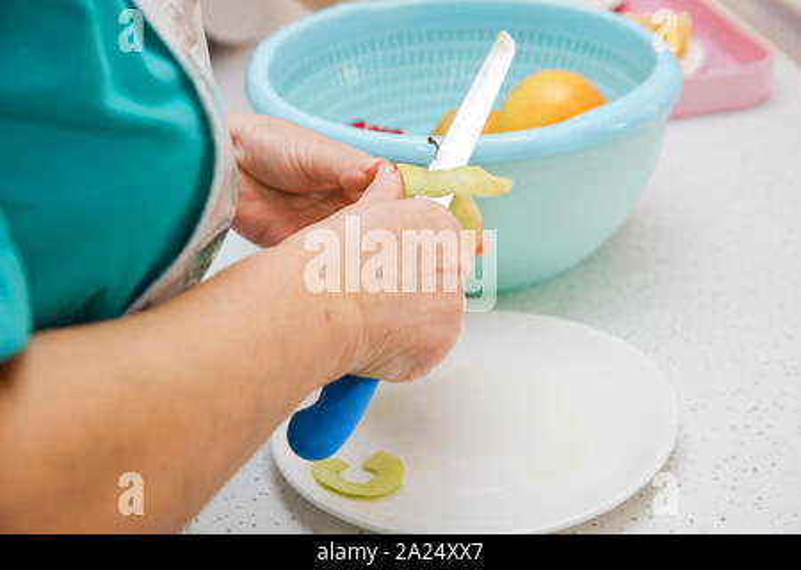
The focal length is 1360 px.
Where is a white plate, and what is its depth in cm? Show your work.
Pixel: (508, 433)
Edge pixels: (291, 483), (671, 394)
Apparent span = √((671 − 291)² + (483 − 394)²) = 390 px
Actual span ≈ 21.8 cm
Depth = focal length × actual span / apparent span = 1360 × 21.8 / 390 = 76.0 cm
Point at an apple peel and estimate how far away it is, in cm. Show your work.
Pixel: (453, 182)
Edge pixels: (404, 179), (511, 186)
Apparent span = √((511 − 404)² + (186 − 179)²) = 107 px
Actual span ≈ 5.2 cm
Depth = focal length × actual span / apparent span = 1360 × 5.2 / 107 = 66.1 cm
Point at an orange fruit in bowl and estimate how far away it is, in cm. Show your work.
Pixel: (547, 100)
Edge pixels: (499, 114), (595, 88)
Apparent span = √((595 − 499)² + (114 − 88)²) = 99 px
Actual span ≈ 6.4 cm
Depth = focal length × actual span / apparent span = 1360 × 6.4 / 99 = 87.9 cm
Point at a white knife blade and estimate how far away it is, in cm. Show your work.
Pixel: (474, 109)
Edge pixels: (431, 198), (509, 36)
Apparent span = √((509 − 431)² + (198 − 36)²) = 180 px
Actual span ≈ 9.3 cm
Depth = focal length × actual span / apparent span = 1360 × 9.3 / 180 = 70.3 cm
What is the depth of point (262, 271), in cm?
56.0
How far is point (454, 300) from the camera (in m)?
0.646
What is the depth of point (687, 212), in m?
0.979
